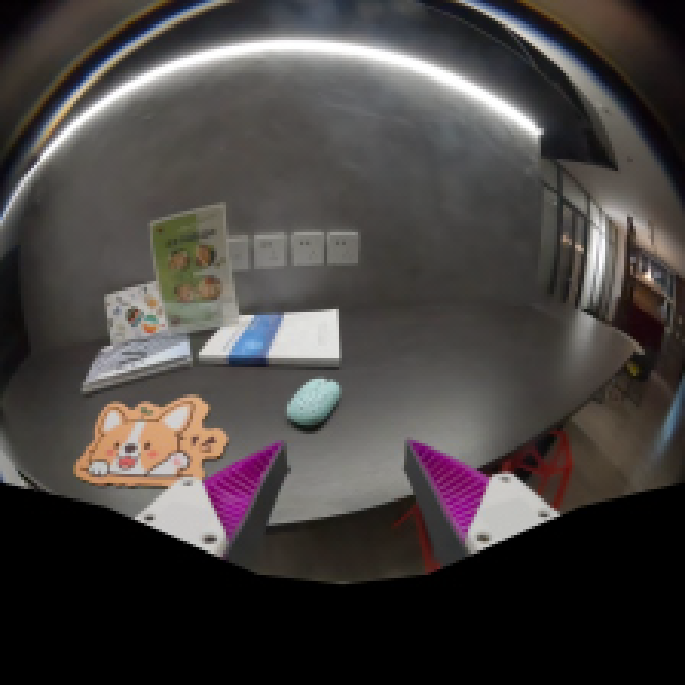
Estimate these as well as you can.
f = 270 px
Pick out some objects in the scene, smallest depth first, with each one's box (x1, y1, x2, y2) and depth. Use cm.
- orange corgi mouse pad: [73, 394, 229, 486]; 28.8 cm
- light blue computer mouse: [287, 379, 342, 428]; 37.6 cm
- gray notebook: [83, 333, 193, 394]; 44.1 cm
- white patterned card: [104, 281, 168, 346]; 58.1 cm
- white wall socket: [229, 235, 251, 272]; 64.6 cm
- white wall socket: [254, 232, 287, 269]; 67.1 cm
- white wall socket: [291, 232, 324, 266]; 70.1 cm
- white wall socket: [327, 232, 358, 266]; 72.1 cm

